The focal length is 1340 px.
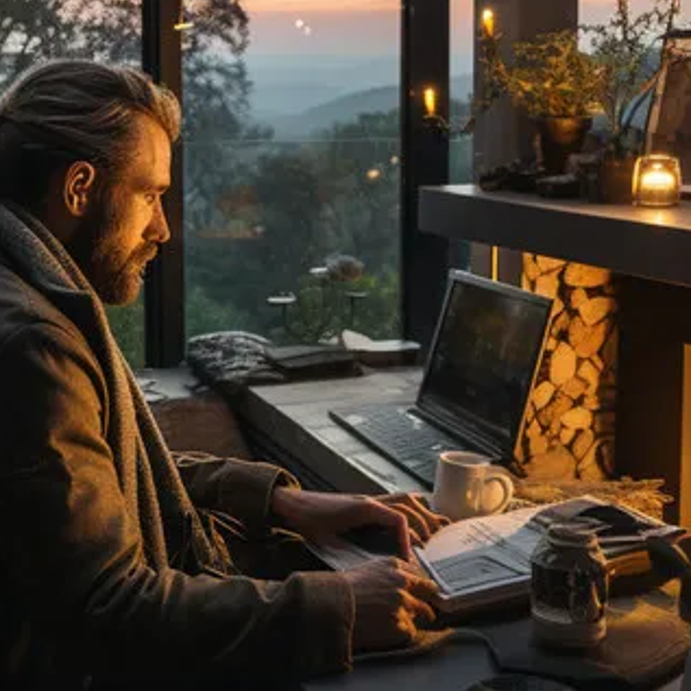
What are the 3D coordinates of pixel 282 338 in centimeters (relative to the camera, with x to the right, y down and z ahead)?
(-21, -2, 443)

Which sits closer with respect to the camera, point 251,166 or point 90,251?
point 90,251

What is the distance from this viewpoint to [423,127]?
441 centimetres

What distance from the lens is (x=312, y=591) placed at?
4.81 ft

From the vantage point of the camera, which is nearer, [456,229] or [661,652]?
[661,652]

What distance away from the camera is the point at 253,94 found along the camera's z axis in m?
4.27

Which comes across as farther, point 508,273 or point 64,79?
point 508,273

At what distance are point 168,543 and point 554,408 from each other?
154cm

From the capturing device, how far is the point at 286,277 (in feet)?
14.5

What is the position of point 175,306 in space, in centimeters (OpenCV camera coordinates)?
(-54, -13, 427)

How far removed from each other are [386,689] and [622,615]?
354 mm

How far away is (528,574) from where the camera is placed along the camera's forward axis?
1.66 metres

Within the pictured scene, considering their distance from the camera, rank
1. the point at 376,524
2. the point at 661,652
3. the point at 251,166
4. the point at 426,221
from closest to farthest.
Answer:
the point at 661,652, the point at 376,524, the point at 426,221, the point at 251,166

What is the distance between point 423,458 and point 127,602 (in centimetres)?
158

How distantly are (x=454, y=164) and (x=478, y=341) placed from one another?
1.82 m

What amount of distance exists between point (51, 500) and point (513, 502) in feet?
3.20

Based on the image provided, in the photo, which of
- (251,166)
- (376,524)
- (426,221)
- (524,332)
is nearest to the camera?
(376,524)

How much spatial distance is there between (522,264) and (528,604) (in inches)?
66.4

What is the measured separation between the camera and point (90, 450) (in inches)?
56.0

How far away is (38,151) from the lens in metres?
1.66

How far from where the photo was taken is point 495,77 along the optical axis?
3.25 metres

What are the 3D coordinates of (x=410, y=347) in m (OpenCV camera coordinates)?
(0.21, 0.01, 4.34)

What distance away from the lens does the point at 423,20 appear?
14.3 feet
